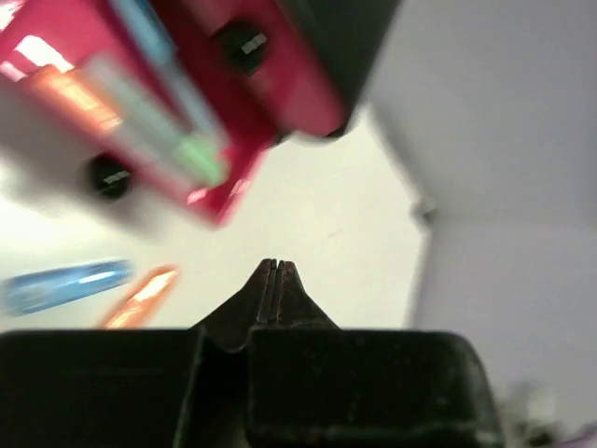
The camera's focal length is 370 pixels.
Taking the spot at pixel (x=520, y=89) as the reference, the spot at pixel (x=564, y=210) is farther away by 22.9 cm.
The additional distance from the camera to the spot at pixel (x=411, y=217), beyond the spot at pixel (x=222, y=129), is 52.5 cm.
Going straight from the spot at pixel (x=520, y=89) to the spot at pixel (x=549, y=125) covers 8.9 cm.
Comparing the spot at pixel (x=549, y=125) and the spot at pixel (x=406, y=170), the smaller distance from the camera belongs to the spot at pixel (x=549, y=125).
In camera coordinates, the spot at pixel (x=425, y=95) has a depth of 57.6 cm.
